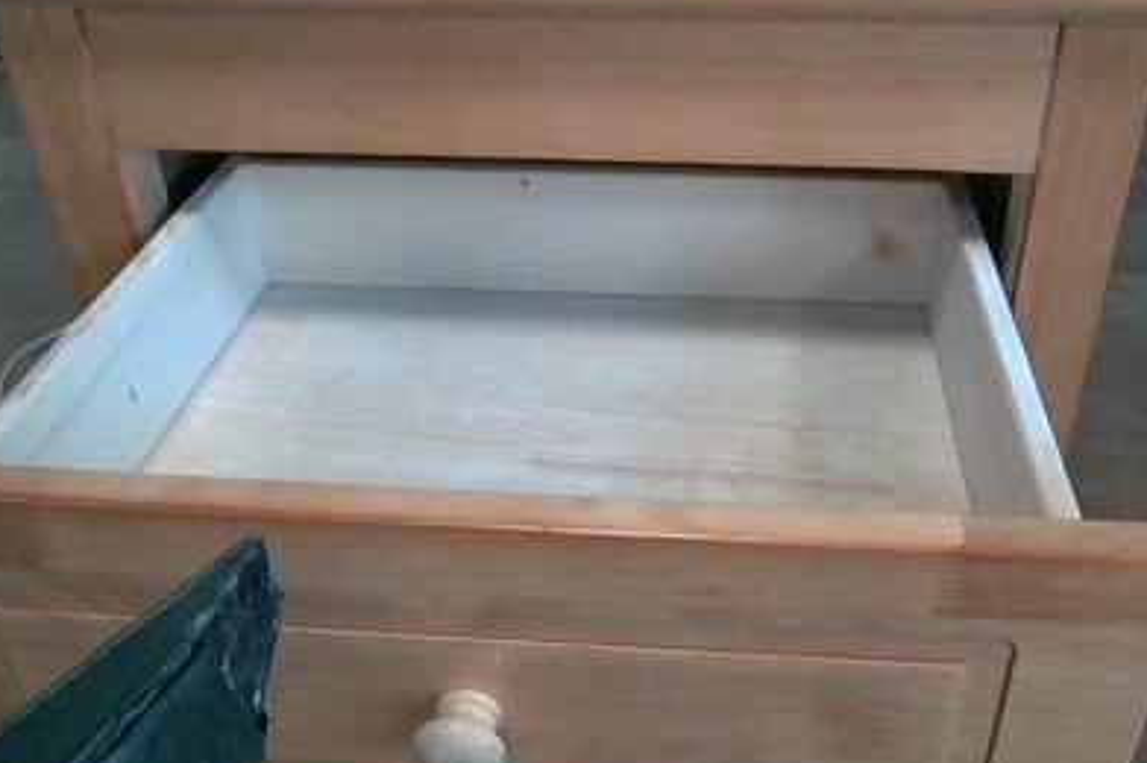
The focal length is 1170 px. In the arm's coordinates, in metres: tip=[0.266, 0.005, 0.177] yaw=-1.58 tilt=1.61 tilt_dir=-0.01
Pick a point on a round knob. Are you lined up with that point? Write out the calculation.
Round knob: pixel (464, 740)
Going straight down, the gripper lands: below the picture
Offset right in the picture: about -0.061 m
Offset up in the picture: about 0.145 m
Picture right, in the arm's axes = (cos(yaw), sin(yaw)) = (cos(-1.58), sin(-1.58)) = (-0.009, -1.000)
Picture up, in the arm's axes = (-sin(yaw), cos(yaw)) = (1.000, -0.009)
Move = offset right * picture right + offset up * picture up = -0.061 * (-0.009, -1.000) + 0.145 * (1.000, -0.009) = (0.146, 0.060) m
New position = tip + move = (0.266, 0.005) + (0.146, 0.060) = (0.412, 0.065) m
Length of the move = sqrt(0.146^2 + 0.060^2) = 0.158 m
Lined up (within 0.02 m)? 0.158 >= 0.02, so no
